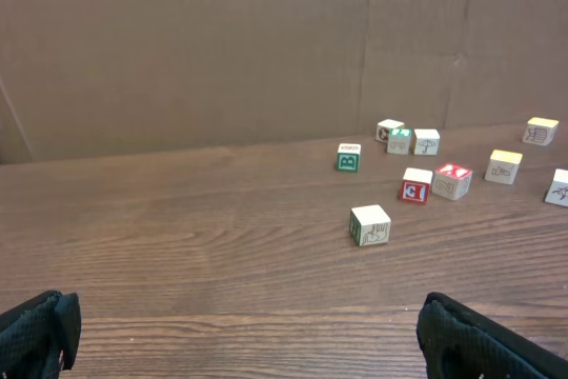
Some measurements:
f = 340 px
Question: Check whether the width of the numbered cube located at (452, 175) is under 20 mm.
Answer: no

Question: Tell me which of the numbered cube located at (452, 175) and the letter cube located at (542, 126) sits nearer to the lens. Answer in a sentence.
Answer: That would be the numbered cube.

